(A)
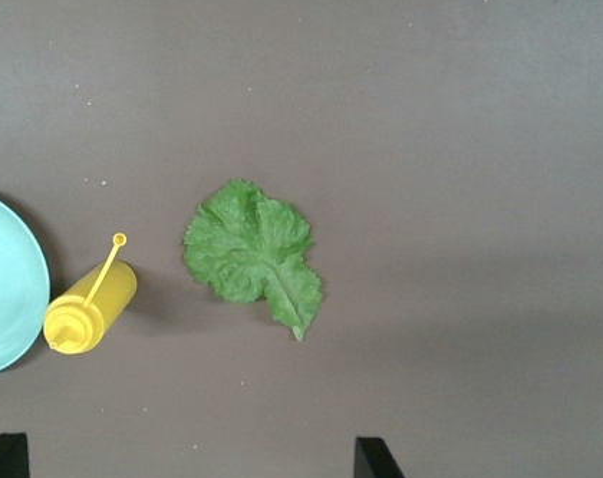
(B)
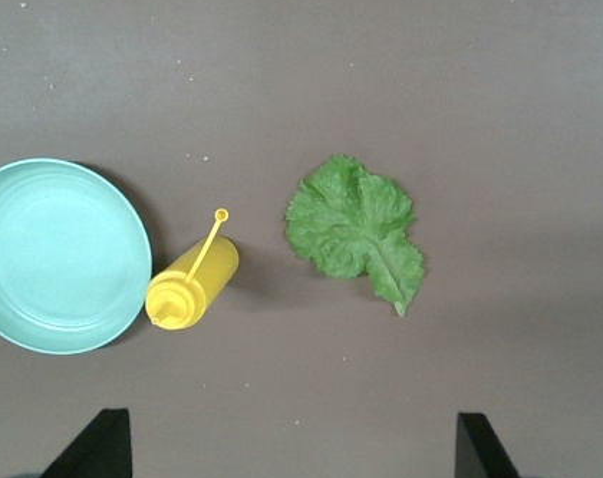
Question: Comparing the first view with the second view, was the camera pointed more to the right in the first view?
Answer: yes

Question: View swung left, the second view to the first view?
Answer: no

